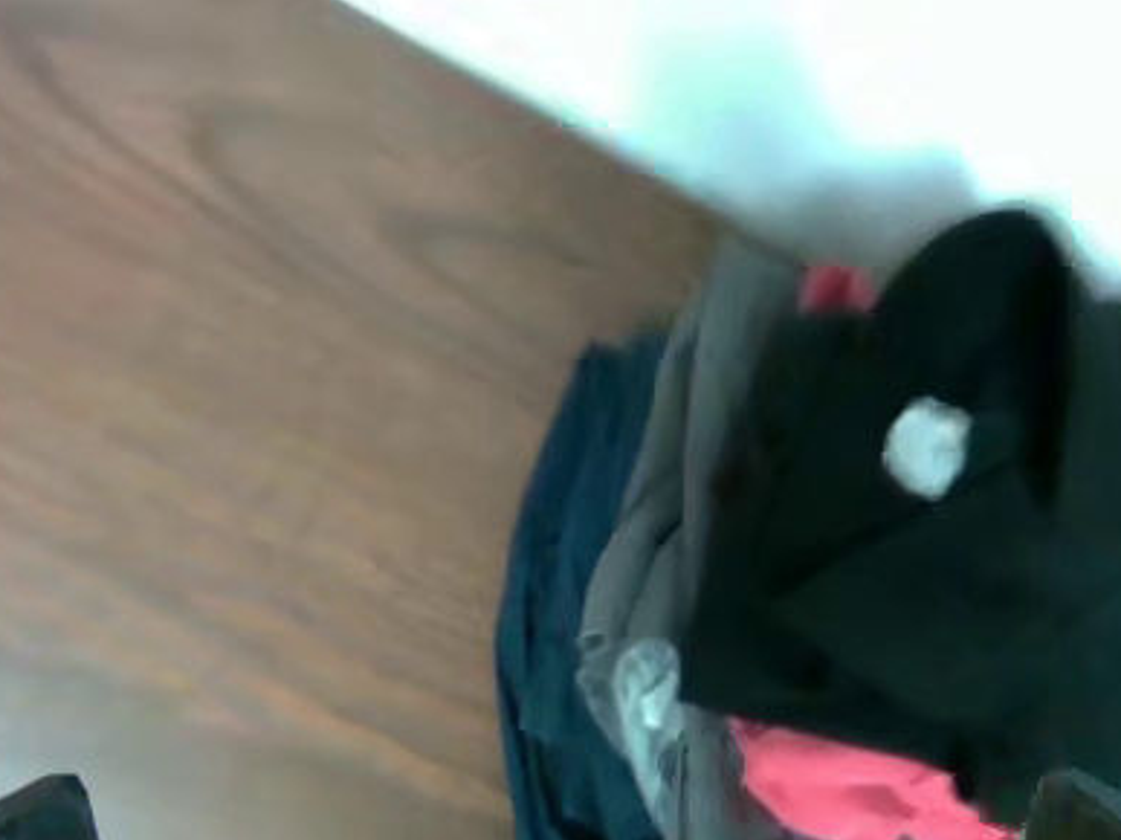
After spinning the image a half circle, would the soft black garment near column 997, row 630 lie left or right of centre?
Left

If the robot shifts sideways to the camera's left, does it go away from or toward the soft black garment near column 997, row 630?
Away from

The small white tag near column 925, row 447 would end up on which side, left or right, if the picture were turned through 360°?
Right

